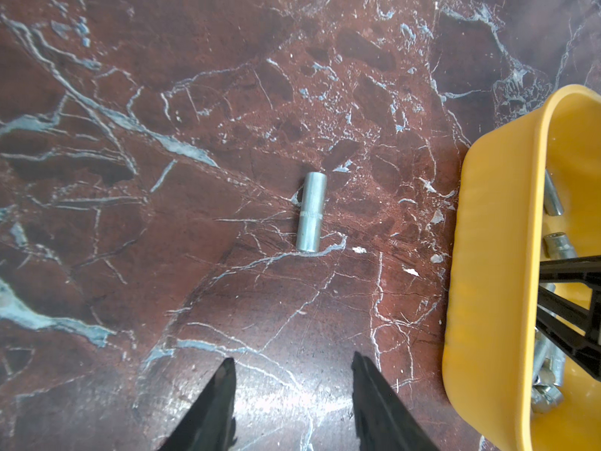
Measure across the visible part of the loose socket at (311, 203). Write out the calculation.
True size ≈ 4.8 cm
Edge pixels: (307, 252), (315, 172)
Size in the image = √((315 - 307)² + (252 - 172)²) = 80 px
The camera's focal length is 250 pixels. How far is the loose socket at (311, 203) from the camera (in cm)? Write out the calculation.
Depth = focal length · true size / size in the image = 250 · 4.8 / 80 = 15.0 cm
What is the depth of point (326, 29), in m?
0.18
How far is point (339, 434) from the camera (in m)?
0.17
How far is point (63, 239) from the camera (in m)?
0.13
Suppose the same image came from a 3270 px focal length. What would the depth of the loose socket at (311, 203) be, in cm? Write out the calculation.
Depth = focal length · true size / size in the image = 3270 · 4.8 / 80 = 196.2 cm
